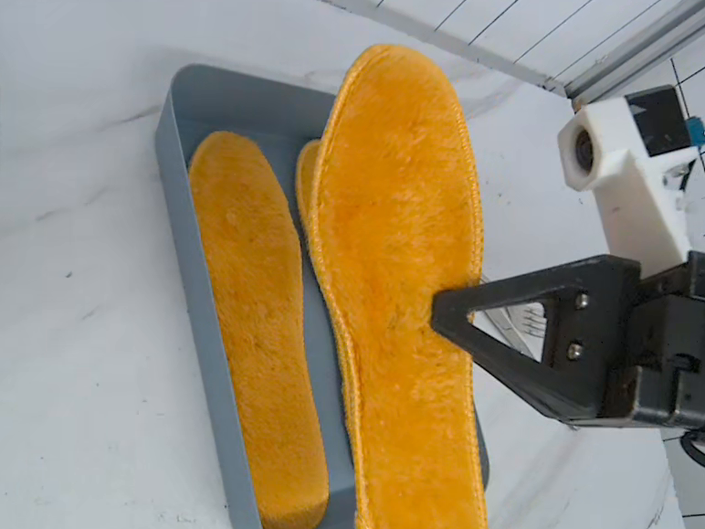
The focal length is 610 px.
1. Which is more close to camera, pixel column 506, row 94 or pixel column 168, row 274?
Pixel column 168, row 274.
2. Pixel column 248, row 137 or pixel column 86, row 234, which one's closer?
Pixel column 86, row 234.
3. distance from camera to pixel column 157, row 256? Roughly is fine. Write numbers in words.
Fourteen inches.
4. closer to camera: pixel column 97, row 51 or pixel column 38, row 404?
Pixel column 38, row 404.
